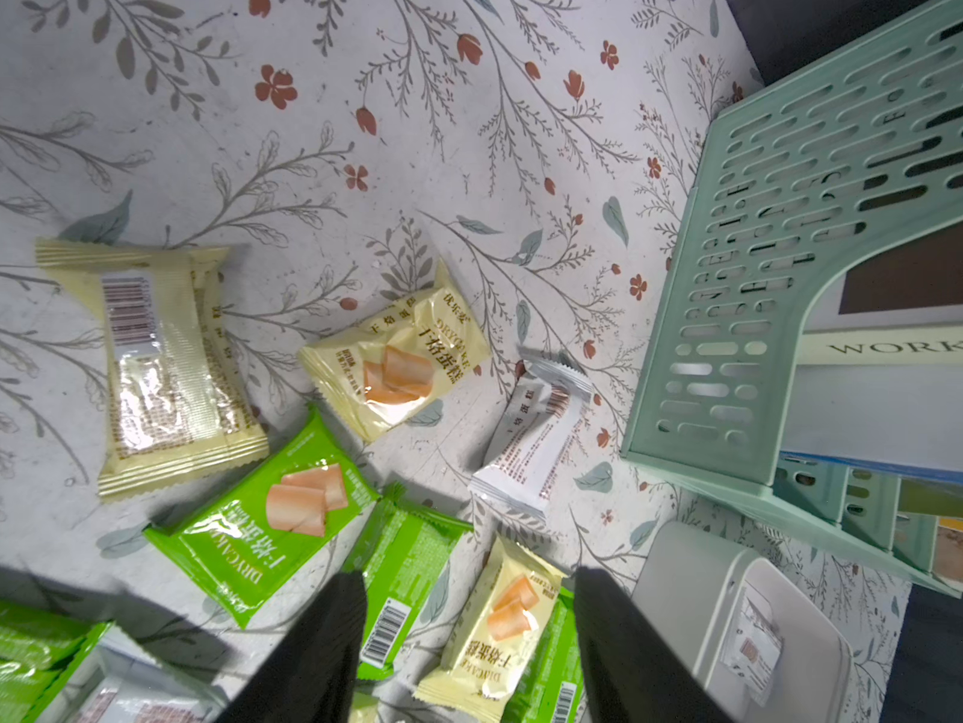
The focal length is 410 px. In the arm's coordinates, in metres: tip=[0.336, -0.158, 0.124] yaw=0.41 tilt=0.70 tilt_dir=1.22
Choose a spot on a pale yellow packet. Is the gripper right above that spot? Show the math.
Pale yellow packet: at (383, 367)
Spot straight below the gripper: (355, 486)
Error right in the picture ≈ 0.010 m
Error up in the picture ≈ 0.049 m
Picture right, in the arm's axes = (cos(yaw), sin(yaw)) = (cos(0.41), sin(0.41)) = (0.917, 0.399)
Picture up, in the arm's axes = (-sin(yaw), cos(yaw)) = (-0.399, 0.917)
Move = error right * picture right + error up * picture up = 0.010 * (0.917, 0.399) + 0.049 * (-0.399, 0.917) = (-0.010, 0.049) m
New position = tip + move = (0.336, -0.158) + (-0.010, 0.049) = (0.326, -0.109) m
Distance to move = sqrt((-0.010)^2 + 0.049^2) = 0.050 m
Lined up (within 0.02 m)? 0.050 >= 0.02, so no
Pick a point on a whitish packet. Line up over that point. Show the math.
Whitish packet: at (515, 478)
Spot straight below the gripper: (355, 486)
Error right in the picture ≈ 0.084 m
Error up in the picture ≈ -0.006 m
Picture right, in the arm's axes = (cos(yaw), sin(yaw)) = (cos(0.41), sin(0.41)) = (0.917, 0.399)
Picture up, in the arm's axes = (-sin(yaw), cos(yaw)) = (-0.399, 0.917)
Move = error right * picture right + error up * picture up = 0.084 * (0.917, 0.399) + (-0.006) * (-0.399, 0.917) = (0.079, 0.028) m
New position = tip + move = (0.336, -0.158) + (0.079, 0.028) = (0.415, -0.130) m
Distance to move = sqrt(0.079^2 + 0.028^2) = 0.084 m
Lined up already (within 0.02 m)? 0.084 >= 0.02, so no
